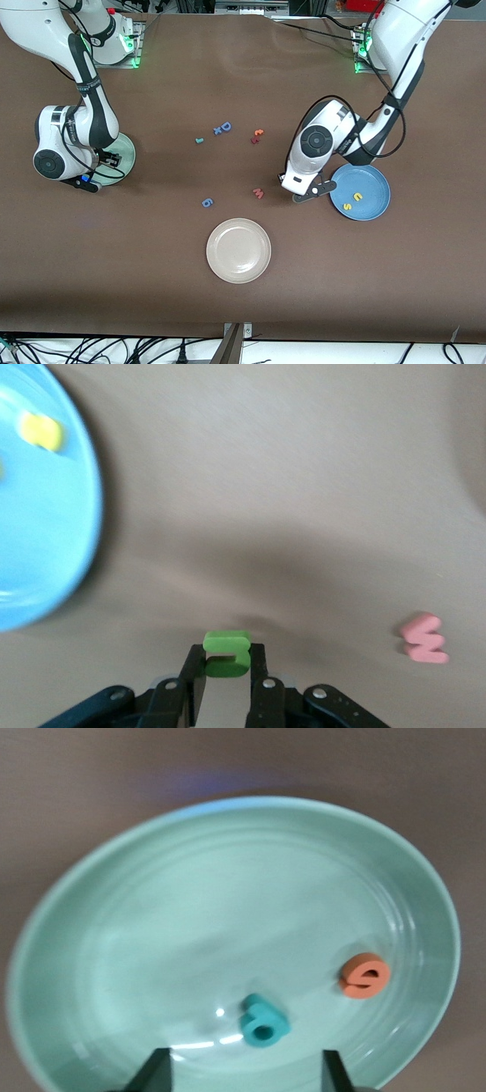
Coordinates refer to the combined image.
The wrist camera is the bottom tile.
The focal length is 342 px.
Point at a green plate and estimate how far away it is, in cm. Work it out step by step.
Location: (119, 930)
Opposite edges: (8, 1020), (457, 923)
Size in the image = sqrt((457 - 8)**2 + (1020 - 923)**2) = 459 px
Actual size ~ 18.7 cm
Distance from the camera = focal length * actual size / size in the image = 342 * 18.7 / 459 = 13.9 cm
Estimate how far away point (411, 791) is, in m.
0.14
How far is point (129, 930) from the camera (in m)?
0.14
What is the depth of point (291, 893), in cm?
15.1
